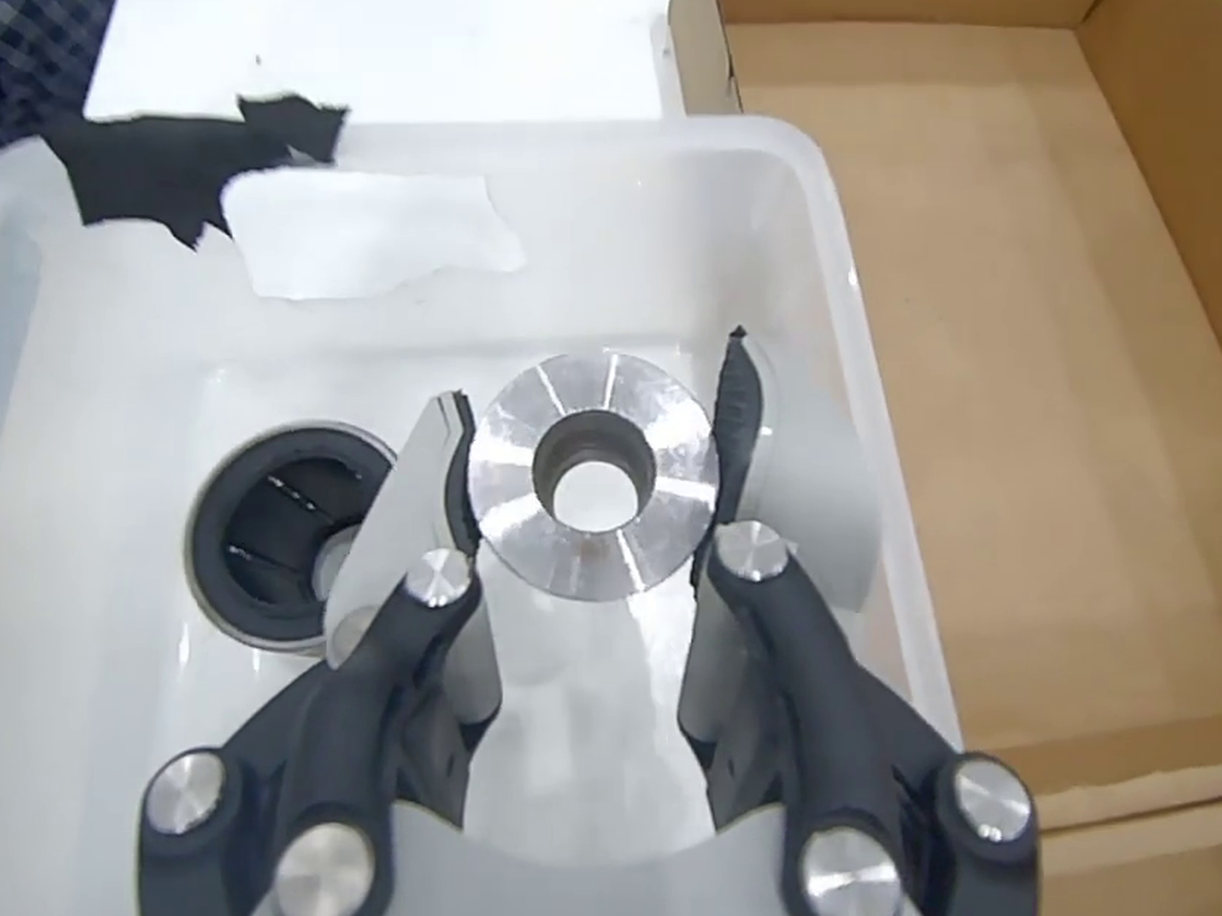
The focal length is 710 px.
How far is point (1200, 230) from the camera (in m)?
0.28
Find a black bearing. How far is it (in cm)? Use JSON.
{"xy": [271, 531], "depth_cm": 18.0}
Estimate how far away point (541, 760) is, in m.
0.20
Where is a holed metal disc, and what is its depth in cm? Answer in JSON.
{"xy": [662, 430], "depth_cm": 11.1}
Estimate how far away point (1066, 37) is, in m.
0.33
